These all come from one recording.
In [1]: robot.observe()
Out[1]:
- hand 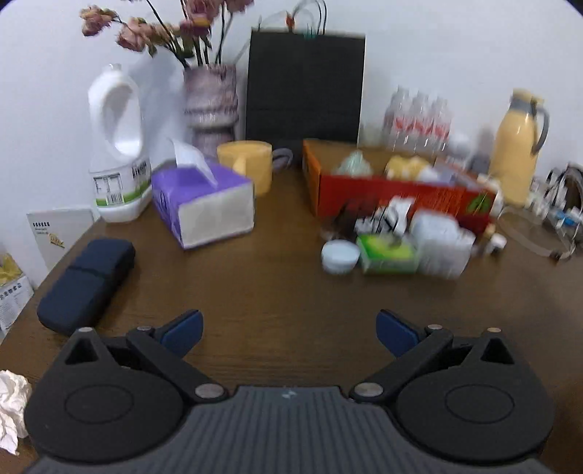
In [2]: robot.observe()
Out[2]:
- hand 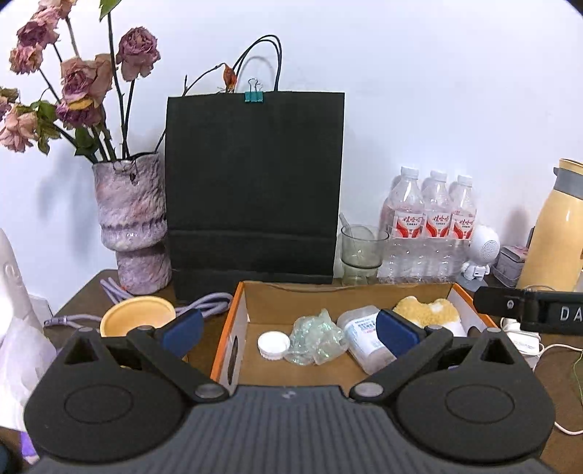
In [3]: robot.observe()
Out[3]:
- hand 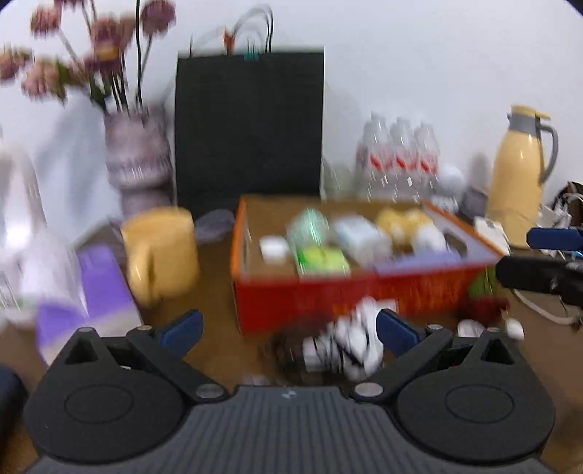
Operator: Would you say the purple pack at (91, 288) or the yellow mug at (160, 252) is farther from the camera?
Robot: the yellow mug
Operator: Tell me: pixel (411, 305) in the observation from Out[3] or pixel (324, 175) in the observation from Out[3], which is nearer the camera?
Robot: pixel (411, 305) in the observation from Out[3]
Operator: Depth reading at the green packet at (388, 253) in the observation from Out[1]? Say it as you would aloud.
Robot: two hundred eighty-seven millimetres
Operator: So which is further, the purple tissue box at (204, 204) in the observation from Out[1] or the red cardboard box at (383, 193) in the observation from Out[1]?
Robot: the red cardboard box
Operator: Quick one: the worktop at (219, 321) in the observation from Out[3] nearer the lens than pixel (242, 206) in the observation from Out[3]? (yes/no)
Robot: yes
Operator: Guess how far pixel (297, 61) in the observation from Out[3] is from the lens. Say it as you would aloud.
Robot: three hundred seventy-seven millimetres
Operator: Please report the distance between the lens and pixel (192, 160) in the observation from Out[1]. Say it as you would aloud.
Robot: two hundred sixty-seven millimetres
